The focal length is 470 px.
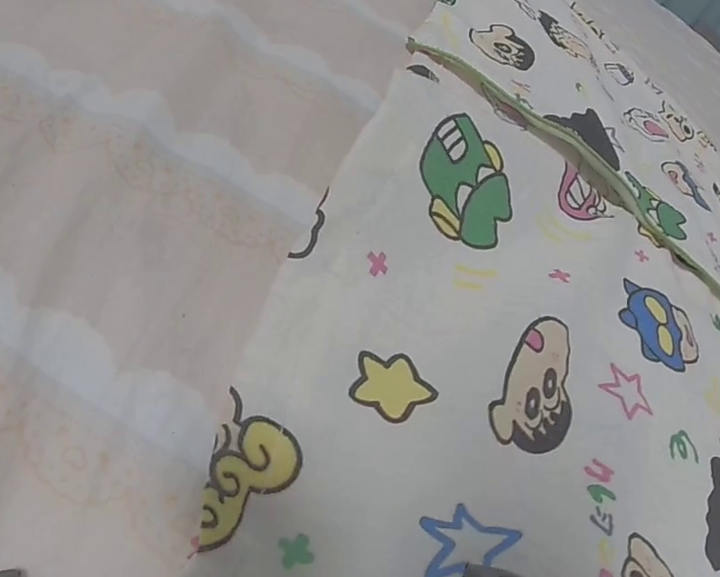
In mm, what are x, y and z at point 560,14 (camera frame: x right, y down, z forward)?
(169, -218, 352)

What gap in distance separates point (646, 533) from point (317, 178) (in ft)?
0.538

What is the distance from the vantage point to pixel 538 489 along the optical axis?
12.8 centimetres

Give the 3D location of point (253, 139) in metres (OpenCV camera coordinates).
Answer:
(-0.034, -0.050, 0.151)

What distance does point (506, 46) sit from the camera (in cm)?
27.3

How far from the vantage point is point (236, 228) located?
129 mm

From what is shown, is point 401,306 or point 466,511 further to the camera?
point 401,306

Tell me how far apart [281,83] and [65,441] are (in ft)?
0.489

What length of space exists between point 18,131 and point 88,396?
8.9cm

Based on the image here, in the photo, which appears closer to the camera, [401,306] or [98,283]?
[98,283]

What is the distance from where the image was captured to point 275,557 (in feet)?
0.294

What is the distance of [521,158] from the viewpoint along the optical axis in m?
0.198

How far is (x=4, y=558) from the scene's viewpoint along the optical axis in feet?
0.217

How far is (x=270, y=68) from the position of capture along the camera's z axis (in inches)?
6.99

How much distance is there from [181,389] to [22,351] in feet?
0.127

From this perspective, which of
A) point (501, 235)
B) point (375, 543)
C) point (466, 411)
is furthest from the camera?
point (501, 235)

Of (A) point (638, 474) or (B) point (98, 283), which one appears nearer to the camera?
(B) point (98, 283)

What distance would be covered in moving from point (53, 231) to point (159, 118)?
0.056 metres

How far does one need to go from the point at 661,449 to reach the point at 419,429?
0.373 feet

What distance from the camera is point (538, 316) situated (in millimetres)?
162

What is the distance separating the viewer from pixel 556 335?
16.3cm

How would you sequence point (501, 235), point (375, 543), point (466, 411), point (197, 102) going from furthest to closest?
point (501, 235), point (197, 102), point (466, 411), point (375, 543)

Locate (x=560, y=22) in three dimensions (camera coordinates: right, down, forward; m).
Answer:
(0.164, -0.208, 0.346)
